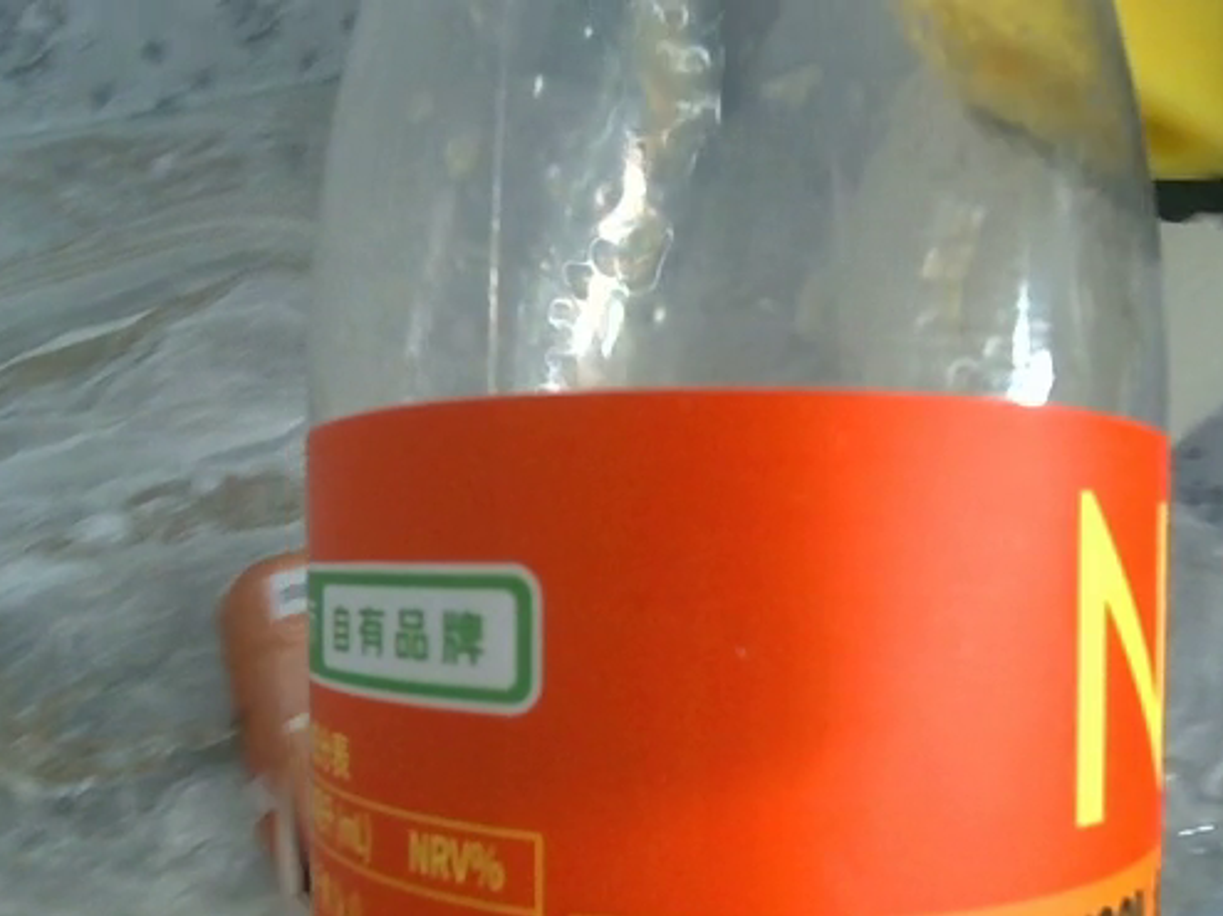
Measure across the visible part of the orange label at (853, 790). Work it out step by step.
Real size ≈ 5.0 cm
Endpoints: (315, 790), (1159, 790)
Size in pixels = 1159 − 315 = 844 px
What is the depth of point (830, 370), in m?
0.05
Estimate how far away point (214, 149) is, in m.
0.46
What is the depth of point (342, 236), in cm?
6.2
